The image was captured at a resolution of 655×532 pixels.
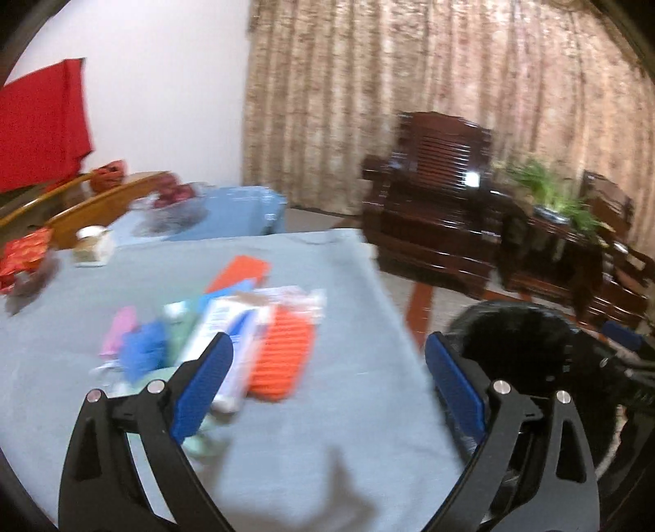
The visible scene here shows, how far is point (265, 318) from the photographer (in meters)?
0.246

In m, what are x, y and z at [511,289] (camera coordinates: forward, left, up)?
(1.315, -1.165, -0.135)

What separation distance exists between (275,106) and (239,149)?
598mm

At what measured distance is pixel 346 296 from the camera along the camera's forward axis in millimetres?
383

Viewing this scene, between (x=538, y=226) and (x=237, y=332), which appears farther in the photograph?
(x=538, y=226)

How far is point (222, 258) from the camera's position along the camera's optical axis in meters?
0.457

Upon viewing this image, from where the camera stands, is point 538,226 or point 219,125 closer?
point 538,226

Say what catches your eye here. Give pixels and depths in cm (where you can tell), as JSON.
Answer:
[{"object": "blue-grey tablecloth", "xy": [319, 430], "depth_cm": 20.5}, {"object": "red packet", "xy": [25, 256]}, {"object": "pink packet", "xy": [119, 327], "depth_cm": 24.3}, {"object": "small white cup", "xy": [92, 244]}, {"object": "crumpled blue wrapper", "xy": [143, 348], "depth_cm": 18.6}]

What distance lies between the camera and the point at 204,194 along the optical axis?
0.622 meters

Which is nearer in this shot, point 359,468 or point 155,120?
point 359,468

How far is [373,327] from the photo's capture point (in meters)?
0.319

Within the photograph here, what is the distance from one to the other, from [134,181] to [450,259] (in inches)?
71.07

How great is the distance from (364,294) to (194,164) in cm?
211.1

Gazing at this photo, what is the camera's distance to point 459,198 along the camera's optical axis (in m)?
1.565

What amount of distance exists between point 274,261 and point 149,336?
0.931ft

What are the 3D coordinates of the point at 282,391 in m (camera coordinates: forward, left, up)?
(0.222, 0.047, -0.120)

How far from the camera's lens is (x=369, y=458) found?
7.05 inches

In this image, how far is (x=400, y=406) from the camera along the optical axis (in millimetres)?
224
